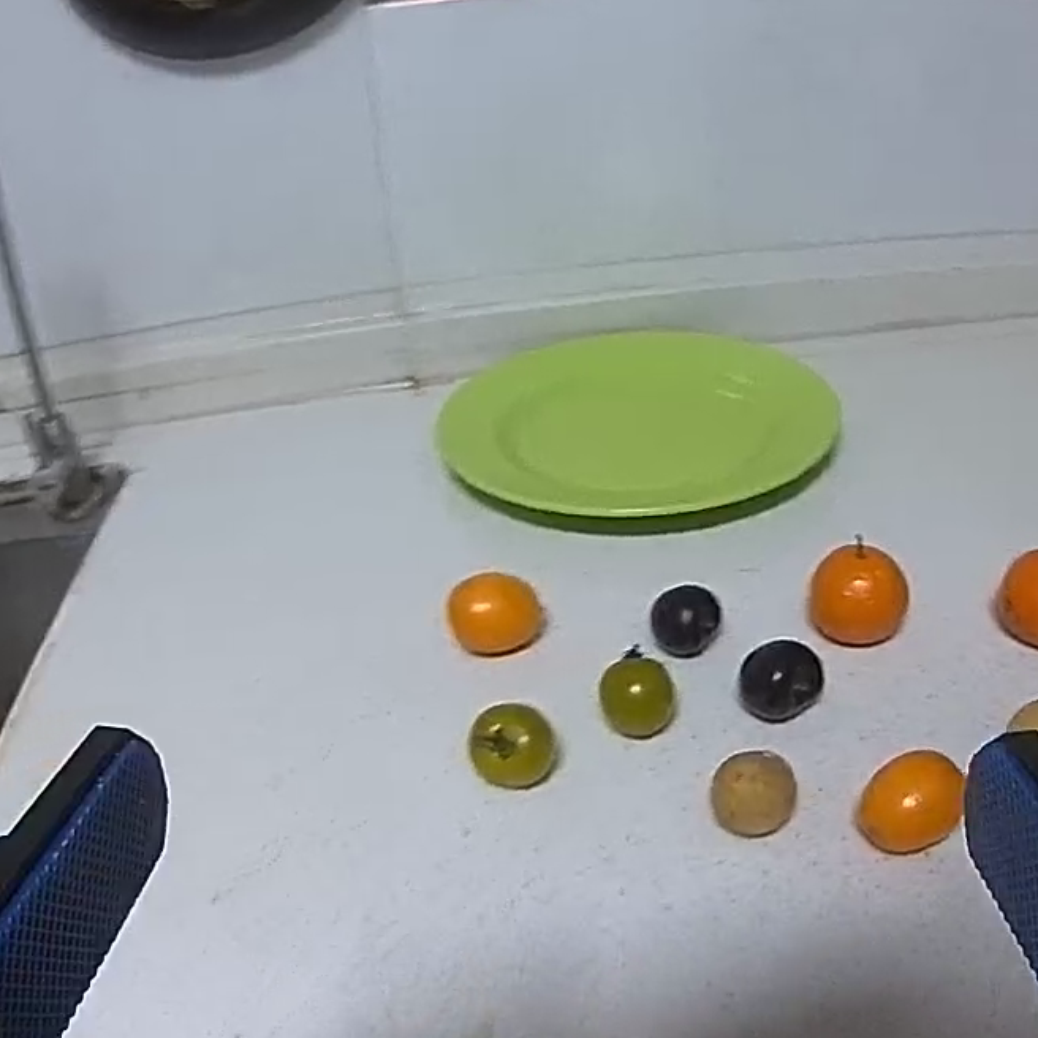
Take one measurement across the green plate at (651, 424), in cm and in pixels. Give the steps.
Actual size ≈ 21.8 cm
Edges: (437, 426), (839, 426)
Size in the image = 839 - 437 = 402 px
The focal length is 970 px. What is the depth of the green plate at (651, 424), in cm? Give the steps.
Depth = focal length · actual size / size in the image = 970 · 21.8 / 402 = 52.6 cm
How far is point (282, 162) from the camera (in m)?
0.57
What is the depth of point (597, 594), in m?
0.42
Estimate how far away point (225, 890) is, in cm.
28.4
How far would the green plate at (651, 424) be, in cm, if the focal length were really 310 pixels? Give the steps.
Depth = focal length · actual size / size in the image = 310 · 21.8 / 402 = 16.8 cm
